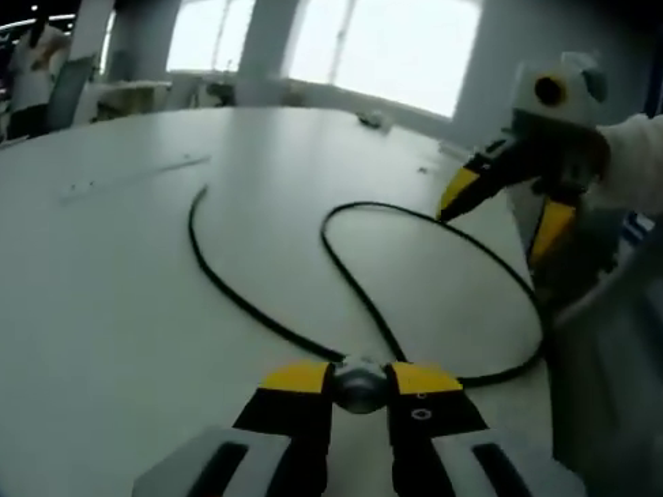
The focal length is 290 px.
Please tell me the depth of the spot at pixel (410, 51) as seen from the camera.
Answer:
Approximately 74.6 inches
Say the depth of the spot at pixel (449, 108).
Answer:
Approximately 77.5 inches
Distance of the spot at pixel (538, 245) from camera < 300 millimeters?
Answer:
Yes
